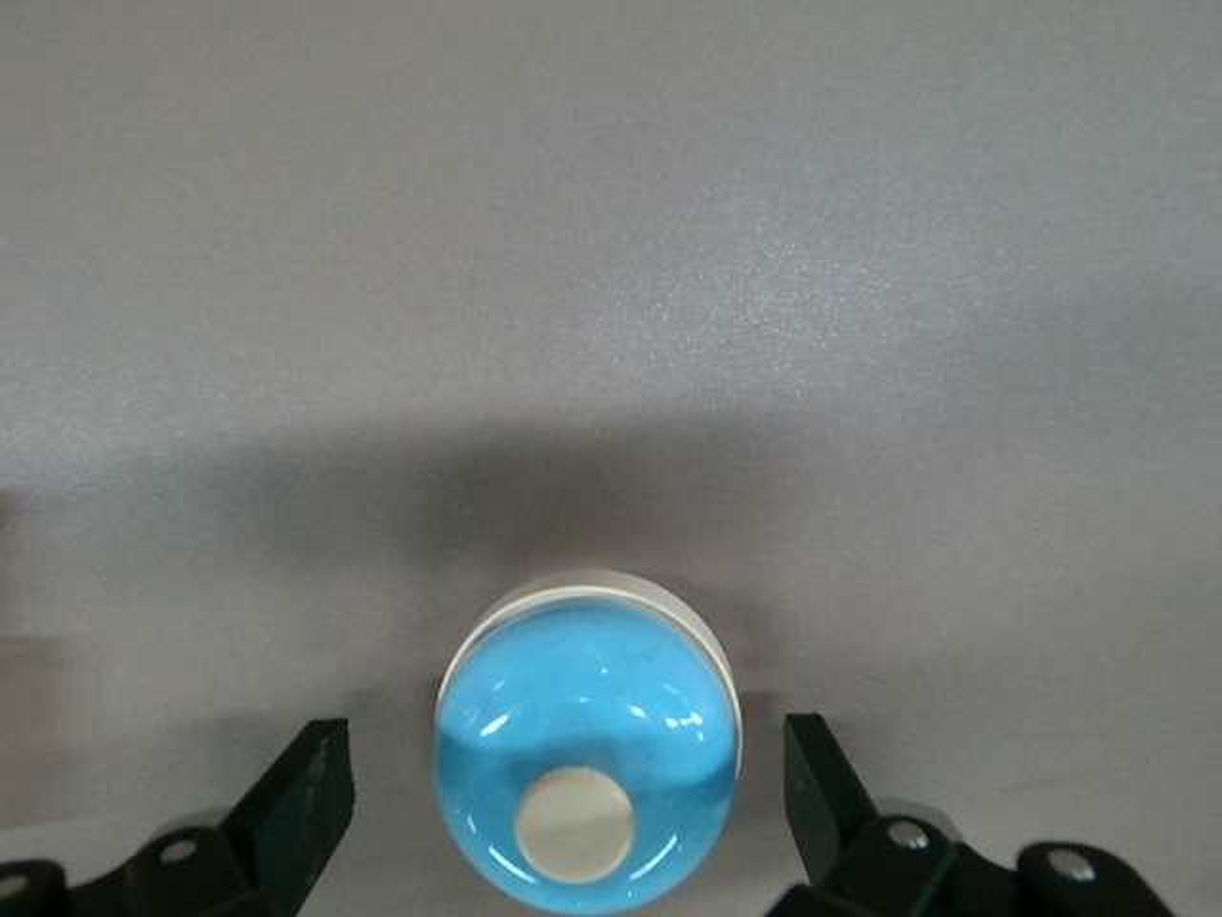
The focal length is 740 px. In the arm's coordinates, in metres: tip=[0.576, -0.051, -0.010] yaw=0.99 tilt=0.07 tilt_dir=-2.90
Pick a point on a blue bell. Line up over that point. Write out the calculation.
Blue bell: pixel (589, 747)
Where the gripper would land: (566, 730)
Error right in the image ≈ 0.009 m
Error up in the image ≈ 0.014 m (as if seen from straight overhead; perspective puts the point's pixel below the landing spot)
Image right, in the arm's axes = (cos(yaw), sin(yaw)) = (cos(0.99), sin(0.99)) = (0.549, 0.836)
Image up, in the arm's axes = (-sin(yaw), cos(yaw)) = (-0.836, 0.549)
Move = error right × image right + error up × image up = 0.009 × (0.549, 0.836) + 0.014 × (-0.836, 0.549) = (-0.007, 0.015) m
Goal = tip + move = (0.576, -0.051) + (-0.007, 0.015) = (0.569, -0.036) m
Length of the move = √((-0.007)² + 0.015²) = 0.017 m
Lined up before moving (within 0.02 m)? 0.017 < 0.02, so yes
